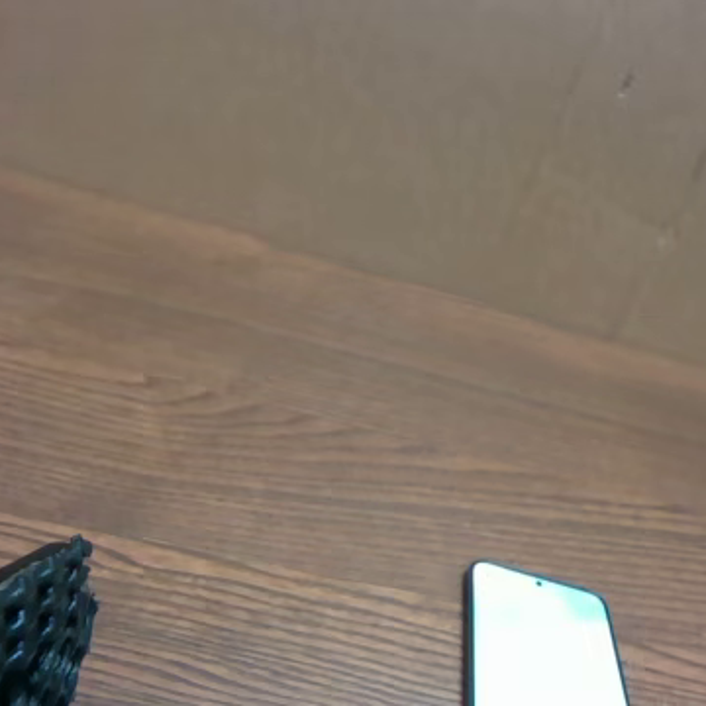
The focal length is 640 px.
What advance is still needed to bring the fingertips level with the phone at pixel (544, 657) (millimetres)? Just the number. 130
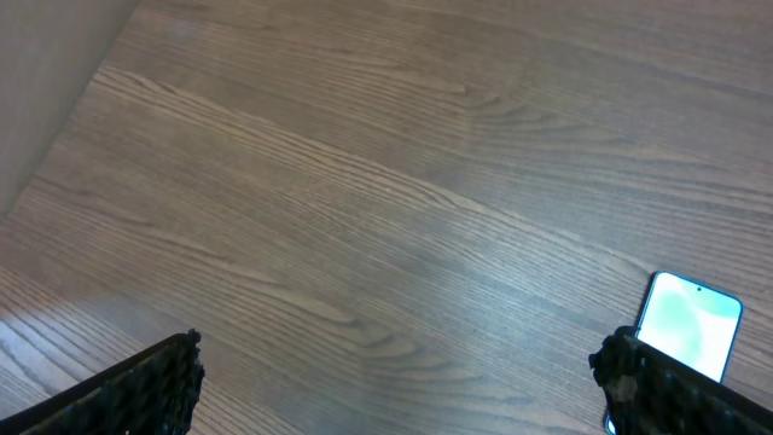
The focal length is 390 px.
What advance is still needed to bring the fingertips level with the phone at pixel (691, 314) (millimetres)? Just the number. 214
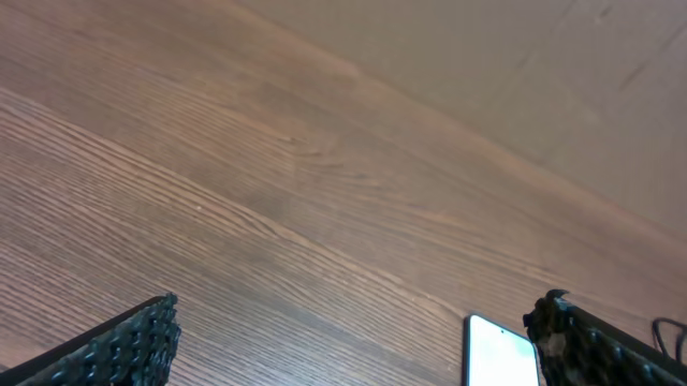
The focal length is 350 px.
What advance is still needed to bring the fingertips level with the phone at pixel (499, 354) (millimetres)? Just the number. 155
